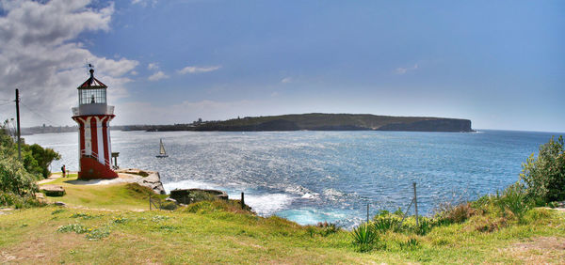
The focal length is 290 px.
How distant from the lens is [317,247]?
9430mm

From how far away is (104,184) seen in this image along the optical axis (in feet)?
78.7

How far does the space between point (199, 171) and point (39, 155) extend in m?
20.4

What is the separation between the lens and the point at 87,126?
84.7 ft

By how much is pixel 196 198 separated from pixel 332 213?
10.8m

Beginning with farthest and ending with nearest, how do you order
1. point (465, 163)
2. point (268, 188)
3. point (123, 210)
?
point (465, 163)
point (268, 188)
point (123, 210)

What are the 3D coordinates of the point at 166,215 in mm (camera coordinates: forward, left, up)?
(13023, 5226, -3745)

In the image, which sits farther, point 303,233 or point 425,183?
point 425,183

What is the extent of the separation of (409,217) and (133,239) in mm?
12126

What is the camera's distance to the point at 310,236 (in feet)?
35.1

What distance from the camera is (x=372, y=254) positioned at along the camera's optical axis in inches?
340

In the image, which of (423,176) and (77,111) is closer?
(77,111)

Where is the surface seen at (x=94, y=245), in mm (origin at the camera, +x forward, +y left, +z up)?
(8508, 5515, -3331)

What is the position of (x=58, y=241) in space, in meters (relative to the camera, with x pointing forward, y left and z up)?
(8.90, 6.87, -3.34)

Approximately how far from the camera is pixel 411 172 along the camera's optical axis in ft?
137

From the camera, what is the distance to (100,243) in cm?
869

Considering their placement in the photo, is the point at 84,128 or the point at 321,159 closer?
the point at 84,128

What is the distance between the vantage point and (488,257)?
7.54 meters

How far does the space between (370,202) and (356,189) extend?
5.38 metres

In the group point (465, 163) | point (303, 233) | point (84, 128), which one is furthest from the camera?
point (465, 163)

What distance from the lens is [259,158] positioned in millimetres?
60719

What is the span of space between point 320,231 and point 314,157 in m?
50.7

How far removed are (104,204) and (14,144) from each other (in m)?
19.7
